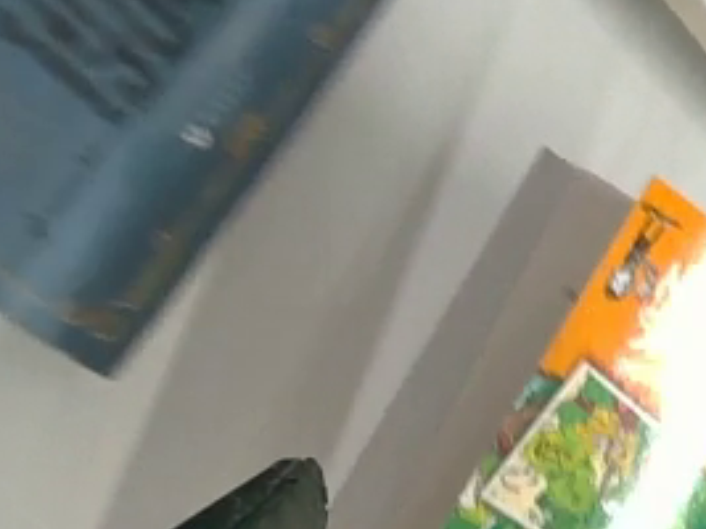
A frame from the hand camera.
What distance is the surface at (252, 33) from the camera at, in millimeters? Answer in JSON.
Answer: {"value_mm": 284}
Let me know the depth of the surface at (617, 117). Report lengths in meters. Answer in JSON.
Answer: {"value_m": 0.418}
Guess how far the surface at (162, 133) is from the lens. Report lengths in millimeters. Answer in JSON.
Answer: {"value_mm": 274}
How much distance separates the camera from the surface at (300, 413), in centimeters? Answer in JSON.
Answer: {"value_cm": 34.2}
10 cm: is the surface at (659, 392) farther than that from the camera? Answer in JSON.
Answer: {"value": true}
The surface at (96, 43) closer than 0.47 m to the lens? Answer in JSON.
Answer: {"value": true}
